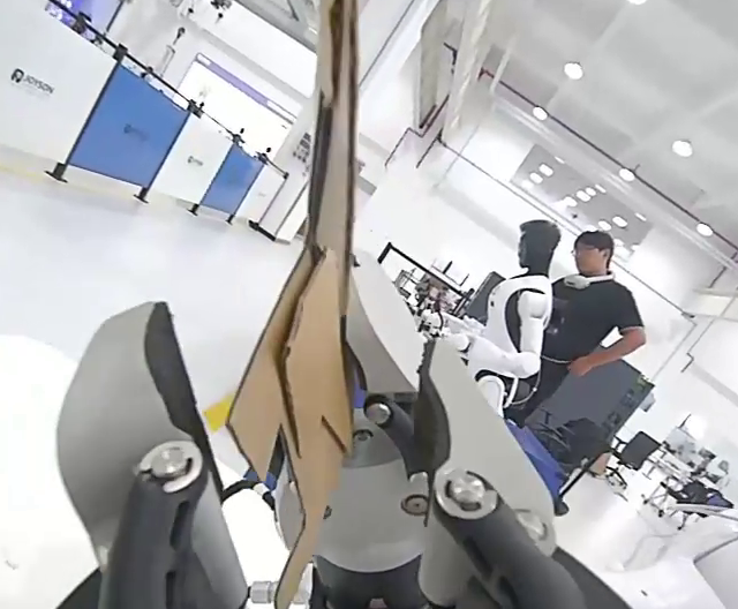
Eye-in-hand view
The spot at pixel (610, 404) is farther from the camera than the spot at pixel (35, 240) by 4.1 feet.
The direct distance between the spot at pixel (610, 404) and the spot at pixel (35, 240) works out to 12.8 feet.
Given the spot at pixel (191, 284) and the spot at pixel (712, 155), the farther one from the lens is the spot at pixel (712, 155).
